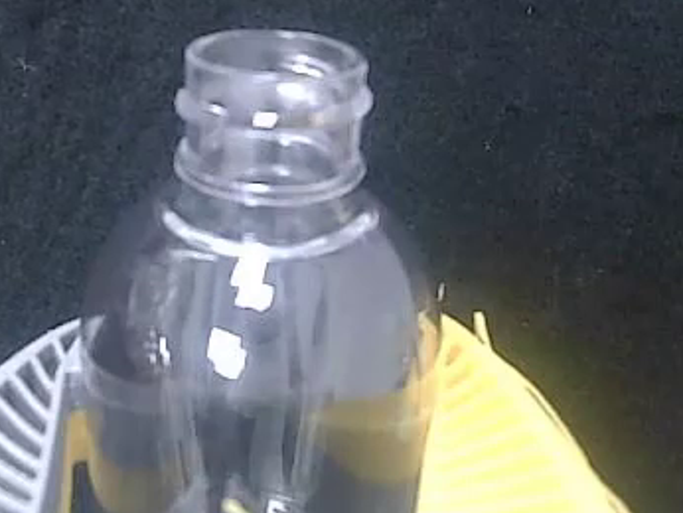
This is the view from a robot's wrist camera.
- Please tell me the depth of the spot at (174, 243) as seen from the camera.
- 10.6 cm
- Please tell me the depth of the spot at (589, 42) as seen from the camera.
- 20.7 cm
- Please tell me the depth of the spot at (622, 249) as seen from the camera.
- 19.9 cm
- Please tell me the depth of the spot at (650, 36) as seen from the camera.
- 21.0 cm
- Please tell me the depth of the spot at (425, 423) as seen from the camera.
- 10.9 cm
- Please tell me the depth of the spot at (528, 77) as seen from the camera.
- 20.3 cm
